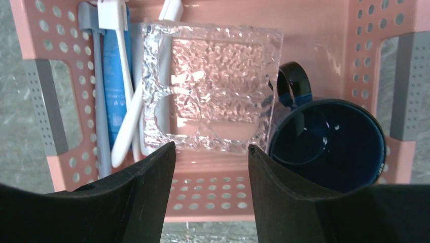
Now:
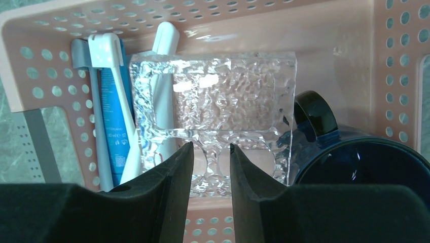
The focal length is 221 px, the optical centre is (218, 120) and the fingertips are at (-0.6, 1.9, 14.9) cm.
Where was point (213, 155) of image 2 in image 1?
[207, 112]
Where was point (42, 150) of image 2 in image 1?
[50, 102]
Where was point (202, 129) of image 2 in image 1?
[199, 87]
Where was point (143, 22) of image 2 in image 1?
out of view
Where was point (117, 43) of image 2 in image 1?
[124, 8]
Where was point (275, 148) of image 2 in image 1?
[260, 108]
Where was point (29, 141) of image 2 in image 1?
[39, 88]
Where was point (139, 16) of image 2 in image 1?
out of view
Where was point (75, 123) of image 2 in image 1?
[77, 80]
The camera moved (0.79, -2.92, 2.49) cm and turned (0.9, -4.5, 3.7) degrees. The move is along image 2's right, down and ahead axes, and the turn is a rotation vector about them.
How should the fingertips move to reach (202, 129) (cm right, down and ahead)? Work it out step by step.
In image 1: (199, 87)
Lens distortion: small
Without the rotation = (199, 87) rotated by (-0.9, 4.5, -3.7) degrees = (214, 91)
Parallax in y = 91 - 129 = -38 px
Pixels from centre = 91 - 120 = -29 px
Depth = (focal length * move down - pixels from centre * move ahead) / parallax = (221 * (-2.92) - (-29) * 2.49) / (-38) = (-645.32 - (-72.21)) / (-38) = -573.11 / (-38) = 15.1 cm
Right of the camera = (x - centre x) * depth / focal length = (202 - 218) * 15.1 / 221 = -1.1 cm
Down from the camera = (y - centre y) * depth / focal length = (129 - 120) * 15.1 / 221 = 0.6 cm
From the fingertips = (right, down, depth) - fingertips = (-1.1, 0.6, 15.1) - (-0.6, 1.9, 14.9) = (-0.5, -1.3, 0.2) cm
Would closing now pinch that exact spot? maybe
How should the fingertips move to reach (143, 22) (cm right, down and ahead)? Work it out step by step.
In image 1: out of view, so can't triangulate
Estimated depth ~ 18.1 cm
Right of the camera ~ -6.3 cm
Down from the camera ~ -8.1 cm
From the fingertips = (right, down, depth) - fingertips = (-6.3, -8.1, 18.1) - (-0.6, 1.9, 14.9) = (-5.7, -10.0, 3.2) cm
Would closing now pinch that exact spot? no
